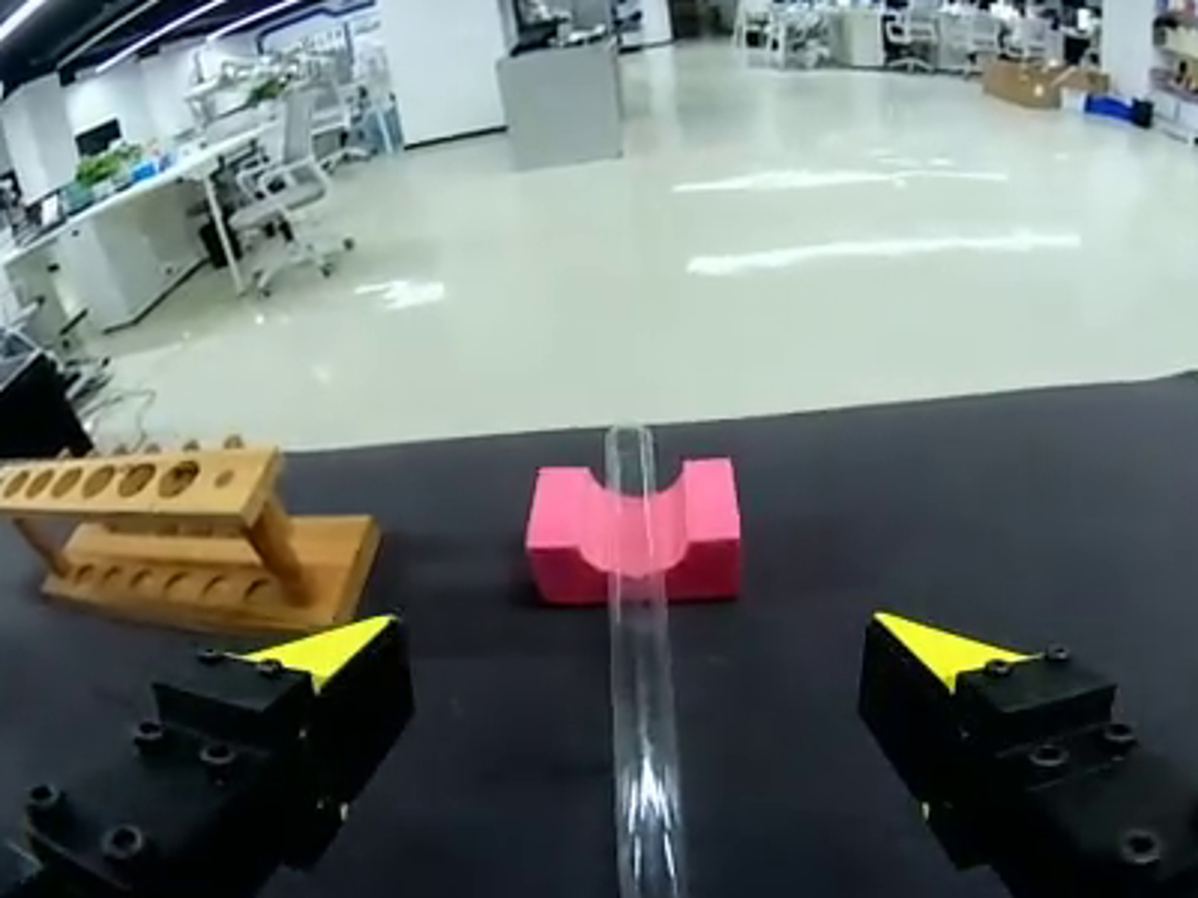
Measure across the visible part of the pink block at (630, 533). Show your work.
Physical span ≈ 7.6 cm
Opposite edges: (527, 539), (736, 528)
Span in the image = √((736 - 527)² + (539 - 528)²) = 209 px
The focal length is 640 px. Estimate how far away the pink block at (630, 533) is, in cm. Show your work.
Depth = focal length · physical span / span in the image = 640 · 7.6 / 209 = 23.3 cm
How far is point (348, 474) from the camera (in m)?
0.321
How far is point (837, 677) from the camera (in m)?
0.206
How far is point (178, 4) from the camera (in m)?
3.918
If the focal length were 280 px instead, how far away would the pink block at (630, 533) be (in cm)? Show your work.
Depth = focal length · physical span / span in the image = 280 · 7.6 / 209 = 10.2 cm
